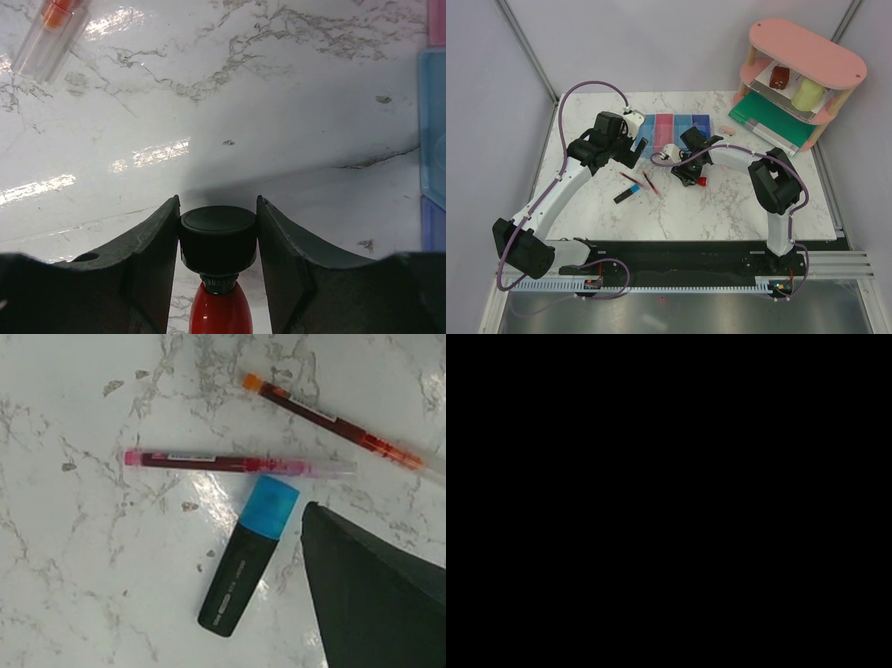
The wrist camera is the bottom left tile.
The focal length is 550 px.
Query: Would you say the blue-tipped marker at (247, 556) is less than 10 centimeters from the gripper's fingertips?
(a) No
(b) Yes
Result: a
